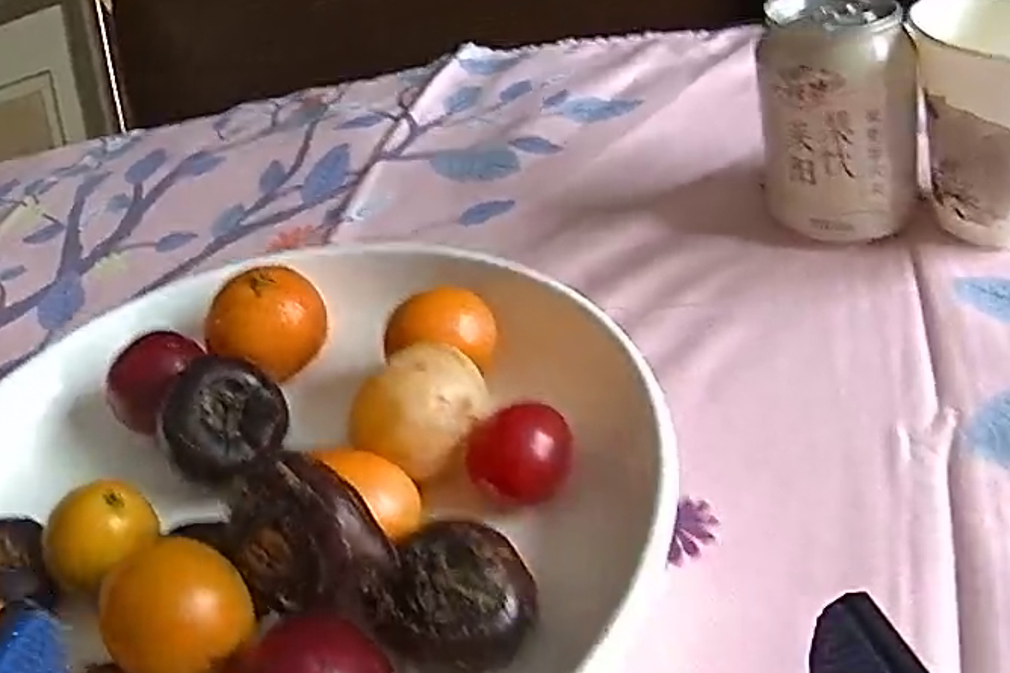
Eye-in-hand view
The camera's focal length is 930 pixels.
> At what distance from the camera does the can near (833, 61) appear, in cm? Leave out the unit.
30.4
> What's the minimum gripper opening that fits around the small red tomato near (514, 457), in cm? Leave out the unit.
3.0
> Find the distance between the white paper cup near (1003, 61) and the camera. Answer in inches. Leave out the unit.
10.4
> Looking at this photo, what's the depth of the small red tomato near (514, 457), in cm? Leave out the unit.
25.7
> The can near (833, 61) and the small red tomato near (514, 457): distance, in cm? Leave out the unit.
18.6
